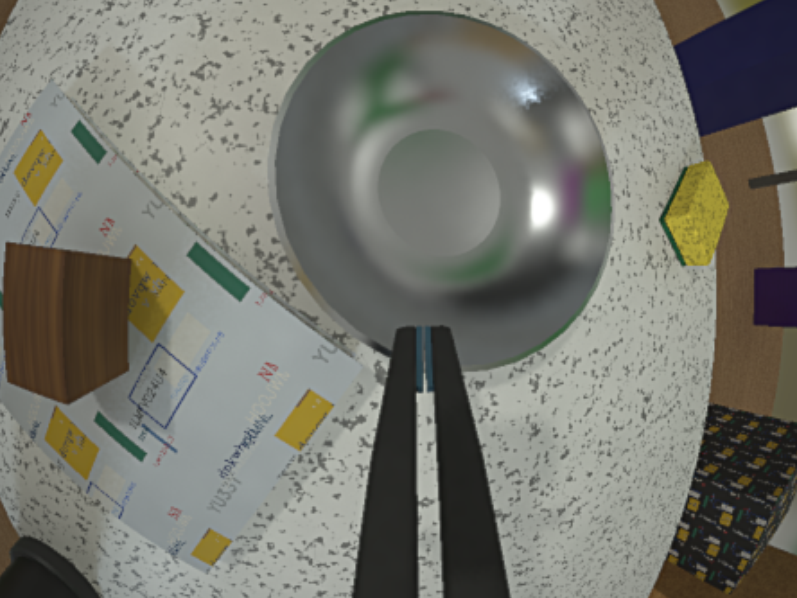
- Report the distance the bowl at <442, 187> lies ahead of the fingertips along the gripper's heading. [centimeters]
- About 8.5 cm
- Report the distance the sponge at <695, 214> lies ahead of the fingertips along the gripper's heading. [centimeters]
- About 11.4 cm
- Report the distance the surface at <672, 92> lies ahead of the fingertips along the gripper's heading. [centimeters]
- About 23.7 cm
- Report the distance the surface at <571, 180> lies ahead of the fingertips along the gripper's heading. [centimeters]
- About 8.9 cm
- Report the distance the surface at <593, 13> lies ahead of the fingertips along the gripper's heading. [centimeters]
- About 24.0 cm
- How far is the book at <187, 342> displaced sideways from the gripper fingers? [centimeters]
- Left by 10.2 cm
